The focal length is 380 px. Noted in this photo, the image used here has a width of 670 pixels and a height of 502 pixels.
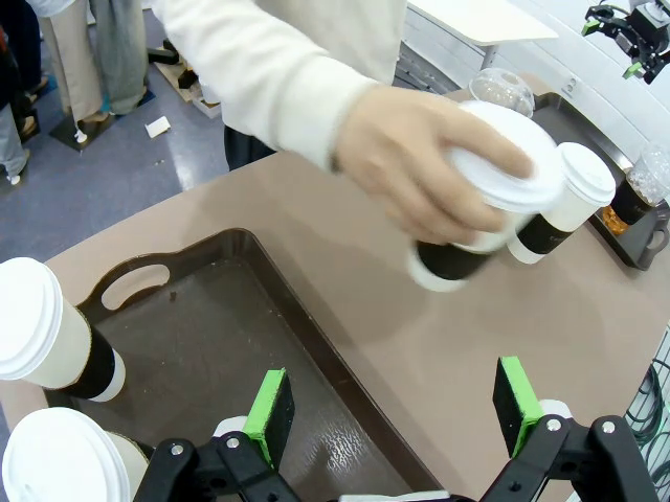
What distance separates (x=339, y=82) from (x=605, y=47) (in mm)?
1676

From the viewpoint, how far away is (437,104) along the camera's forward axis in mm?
223

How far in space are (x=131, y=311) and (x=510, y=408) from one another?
1.253 ft

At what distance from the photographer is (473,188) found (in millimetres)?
221

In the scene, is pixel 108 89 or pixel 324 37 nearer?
pixel 324 37

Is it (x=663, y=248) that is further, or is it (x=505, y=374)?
(x=663, y=248)

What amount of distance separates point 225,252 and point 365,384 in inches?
8.18

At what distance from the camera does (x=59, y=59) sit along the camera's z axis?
130.1 cm

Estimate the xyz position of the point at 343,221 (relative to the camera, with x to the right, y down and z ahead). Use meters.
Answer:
(0.011, -0.044, 0.468)

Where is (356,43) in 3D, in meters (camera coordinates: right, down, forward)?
(0.034, -0.335, 0.531)

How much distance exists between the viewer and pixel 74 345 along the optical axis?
0.766 feet

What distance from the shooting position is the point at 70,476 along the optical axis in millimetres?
145

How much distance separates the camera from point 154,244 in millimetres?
417

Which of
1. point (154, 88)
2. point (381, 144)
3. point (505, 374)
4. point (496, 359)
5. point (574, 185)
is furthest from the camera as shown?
point (154, 88)

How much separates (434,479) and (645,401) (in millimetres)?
1600

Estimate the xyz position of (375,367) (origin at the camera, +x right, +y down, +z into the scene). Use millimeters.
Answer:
(42, 115, 379)

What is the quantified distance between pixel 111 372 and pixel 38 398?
0.127m

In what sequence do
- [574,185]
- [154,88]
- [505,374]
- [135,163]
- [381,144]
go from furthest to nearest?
[154,88] → [135,163] → [574,185] → [381,144] → [505,374]

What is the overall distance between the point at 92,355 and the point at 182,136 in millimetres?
1663

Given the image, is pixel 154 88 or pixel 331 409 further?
pixel 154 88

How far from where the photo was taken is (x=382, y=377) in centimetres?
37.4

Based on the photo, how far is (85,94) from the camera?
145.7 cm

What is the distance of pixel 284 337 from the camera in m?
0.380
